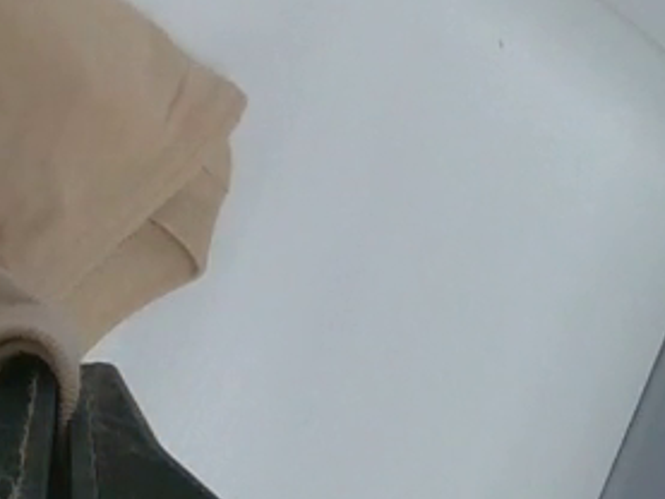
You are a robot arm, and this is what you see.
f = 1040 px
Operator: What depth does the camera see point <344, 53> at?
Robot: 36.0 centimetres
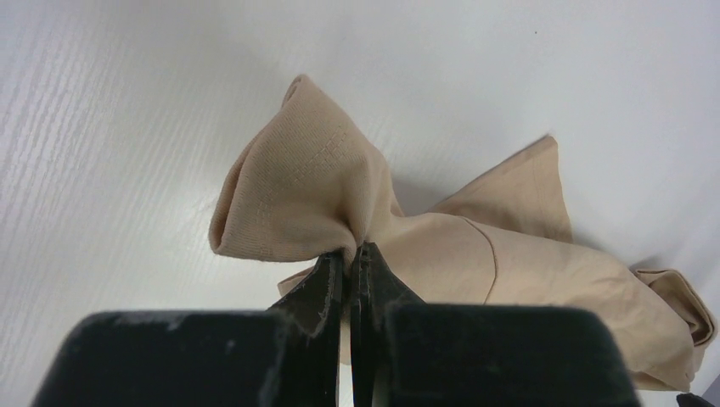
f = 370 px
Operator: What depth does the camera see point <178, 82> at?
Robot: 18.3 centimetres
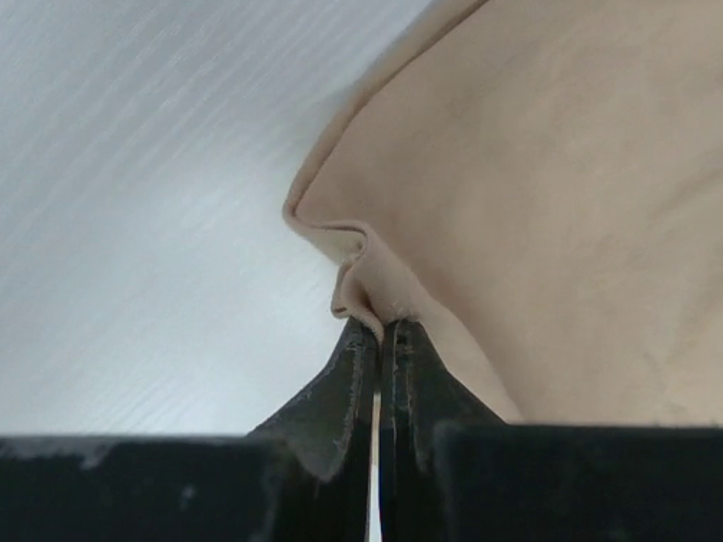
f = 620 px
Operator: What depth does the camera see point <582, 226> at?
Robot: 19.8 centimetres
